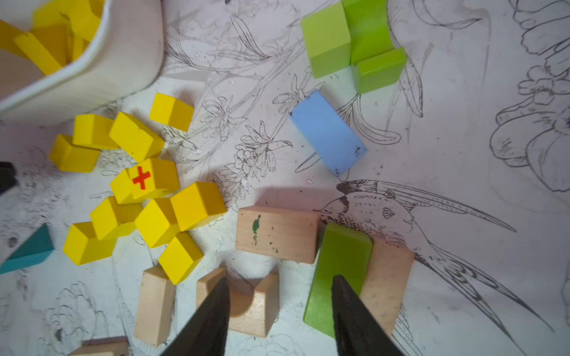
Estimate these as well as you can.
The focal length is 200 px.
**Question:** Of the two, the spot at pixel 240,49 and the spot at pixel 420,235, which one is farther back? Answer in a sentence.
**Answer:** Comparing the spot at pixel 240,49 with the spot at pixel 420,235, the object at greater depth is the spot at pixel 240,49.

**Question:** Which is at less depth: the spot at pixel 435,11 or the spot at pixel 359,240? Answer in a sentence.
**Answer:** Of the spot at pixel 435,11 and the spot at pixel 359,240, the lower depth value goes to the spot at pixel 359,240.

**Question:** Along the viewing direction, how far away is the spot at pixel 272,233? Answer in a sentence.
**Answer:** The spot at pixel 272,233 is at a depth of 5.6 inches.

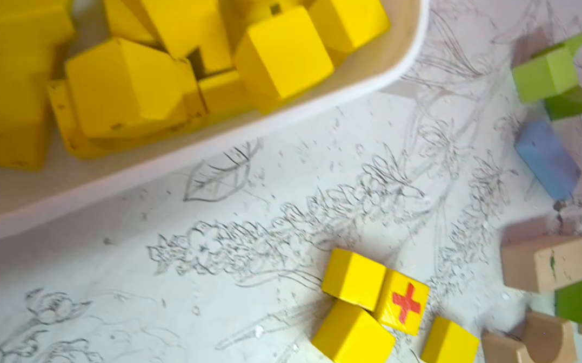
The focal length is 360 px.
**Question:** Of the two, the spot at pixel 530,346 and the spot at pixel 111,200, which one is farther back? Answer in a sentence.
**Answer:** Comparing the spot at pixel 530,346 with the spot at pixel 111,200, the object at greater depth is the spot at pixel 530,346.

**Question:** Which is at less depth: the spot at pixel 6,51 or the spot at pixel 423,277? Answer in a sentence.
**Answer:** Of the spot at pixel 6,51 and the spot at pixel 423,277, the lower depth value goes to the spot at pixel 6,51.

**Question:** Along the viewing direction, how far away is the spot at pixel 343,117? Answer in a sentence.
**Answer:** The spot at pixel 343,117 is at a depth of 9.3 inches.

